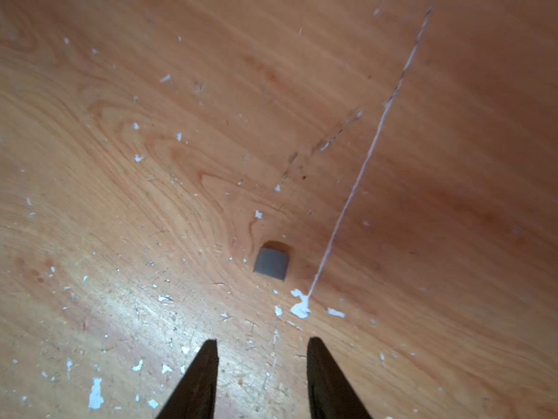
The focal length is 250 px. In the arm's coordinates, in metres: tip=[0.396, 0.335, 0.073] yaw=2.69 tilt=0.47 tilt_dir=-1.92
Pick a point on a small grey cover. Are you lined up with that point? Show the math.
Small grey cover: at (271, 264)
Going straight down, the gripper lands at: (270, 302)
Offset right in the image: about 0.000 m
Offset up in the image: about 0.023 m
Image right, in the arm's axes = (cos(yaw), sin(yaw)) = (cos(2.69), sin(2.69)) = (-0.900, 0.436)
Image up, in the arm's axes = (-sin(yaw), cos(yaw)) = (-0.436, -0.900)
Move = offset right * image right + offset up * image up = 0.000 * (-0.900, 0.436) + 0.023 * (-0.436, -0.900) = (-0.010, -0.021) m
Target = tip + move = (0.396, 0.335) + (-0.010, -0.021) = (0.386, 0.314) m
Distance to move = sqrt((-0.010)^2 + (-0.021)^2) = 0.023 m
Lined up (within 0.02 m)? 0.023 >= 0.02, so no
